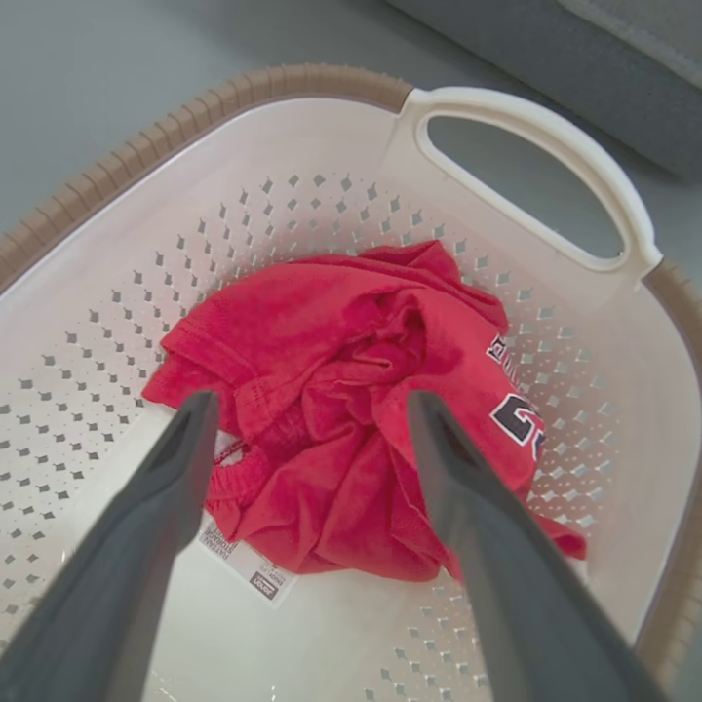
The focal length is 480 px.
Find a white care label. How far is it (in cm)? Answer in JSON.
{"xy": [269, 581], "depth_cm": 26.8}
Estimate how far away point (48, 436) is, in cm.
22.3
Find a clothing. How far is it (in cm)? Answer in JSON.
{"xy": [334, 332], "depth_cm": 22.3}
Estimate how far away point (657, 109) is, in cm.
27.5
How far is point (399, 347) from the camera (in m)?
0.217
